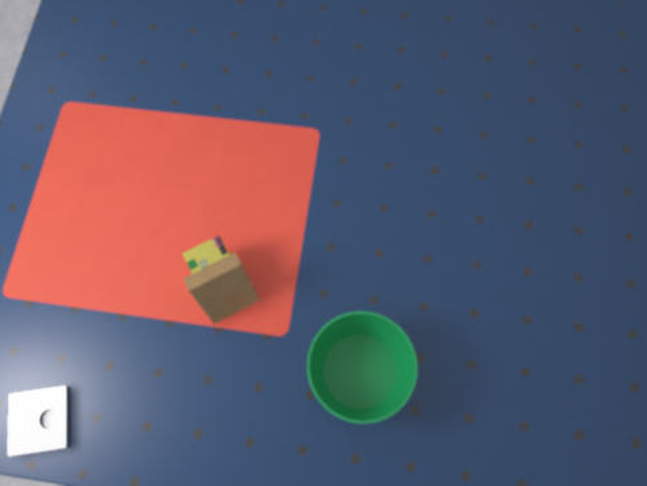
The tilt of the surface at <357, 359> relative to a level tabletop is 0°.
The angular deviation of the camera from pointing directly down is 19°.
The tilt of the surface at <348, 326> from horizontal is 75°.
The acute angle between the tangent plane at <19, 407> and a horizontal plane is 0°.
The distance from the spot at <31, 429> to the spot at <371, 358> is 36.7 cm.
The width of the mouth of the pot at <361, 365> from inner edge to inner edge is 10.4 cm.
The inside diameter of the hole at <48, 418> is 2.1 cm.
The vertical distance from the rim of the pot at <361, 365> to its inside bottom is 5.2 cm.
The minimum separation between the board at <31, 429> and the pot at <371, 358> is 26.5 cm.
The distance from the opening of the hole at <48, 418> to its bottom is 0.9 cm.
